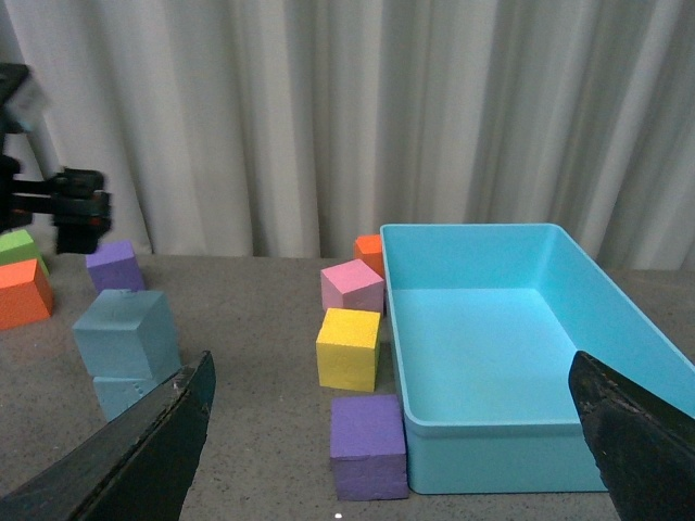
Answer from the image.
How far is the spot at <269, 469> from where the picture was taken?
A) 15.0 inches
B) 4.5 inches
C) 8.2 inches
A
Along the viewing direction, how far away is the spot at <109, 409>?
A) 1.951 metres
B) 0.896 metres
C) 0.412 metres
C
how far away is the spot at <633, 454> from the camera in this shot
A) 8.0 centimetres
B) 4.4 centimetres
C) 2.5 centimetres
A
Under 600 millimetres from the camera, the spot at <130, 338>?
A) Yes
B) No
A
